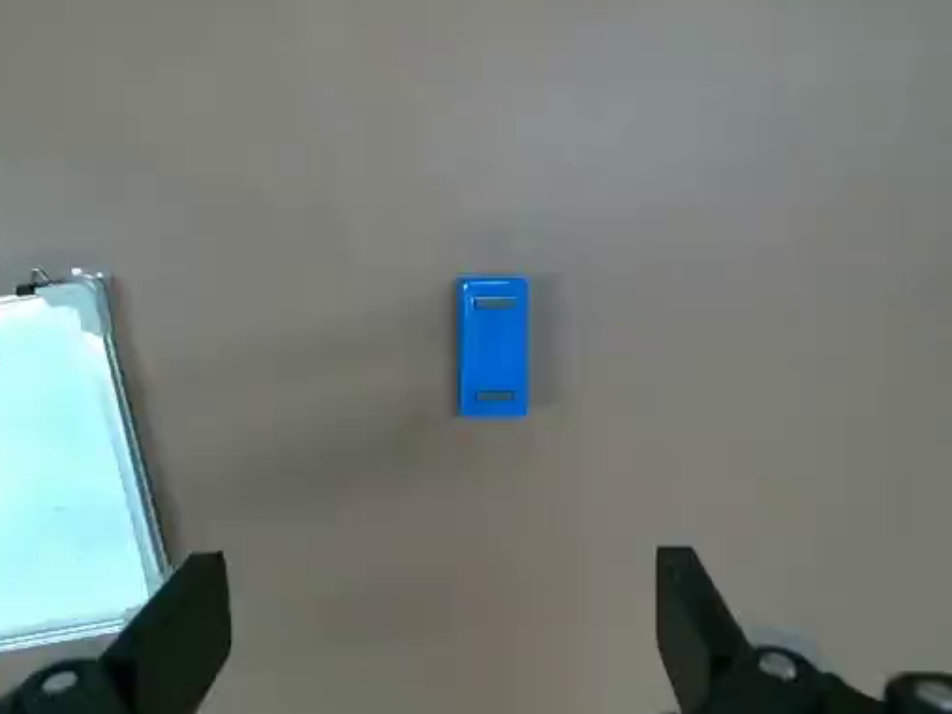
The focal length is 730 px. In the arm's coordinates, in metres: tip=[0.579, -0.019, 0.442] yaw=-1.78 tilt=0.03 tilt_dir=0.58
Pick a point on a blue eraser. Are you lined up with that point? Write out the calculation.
Blue eraser: at (492, 303)
Where the gripper would land: (492, 322)
Offset right in the picture ≈ 0.001 m
Offset up in the picture ≈ 0.015 m
Picture right, in the arm's axes = (cos(yaw), sin(yaw)) = (cos(-1.78), sin(-1.78)) = (-0.208, -0.978)
Picture up, in the arm's axes = (-sin(yaw), cos(yaw)) = (0.978, -0.208)
Move = offset right · picture right + offset up · picture up = 0.001 · (-0.208, -0.978) + 0.015 · (0.978, -0.208) = (0.014, -0.004) m
New position = tip + move = (0.579, -0.019) + (0.014, -0.004) = (0.593, -0.023) m
Distance to move = √(0.014² + (-0.004)²) = 0.015 m
Lined up (within 0.02 m)? 0.015 < 0.02, so yes
